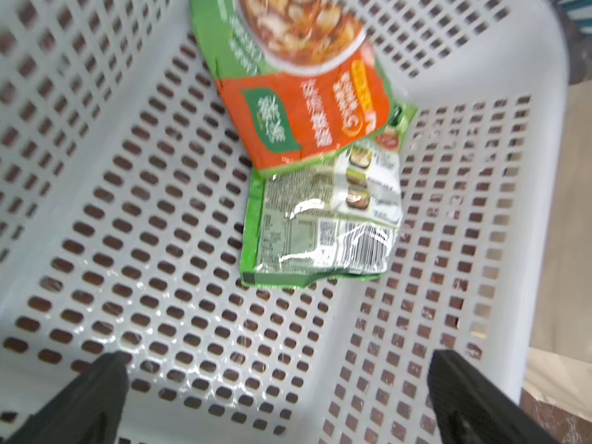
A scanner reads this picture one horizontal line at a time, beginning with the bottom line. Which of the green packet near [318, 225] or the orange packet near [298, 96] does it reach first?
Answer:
The green packet
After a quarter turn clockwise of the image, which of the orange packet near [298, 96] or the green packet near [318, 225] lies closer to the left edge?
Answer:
The green packet
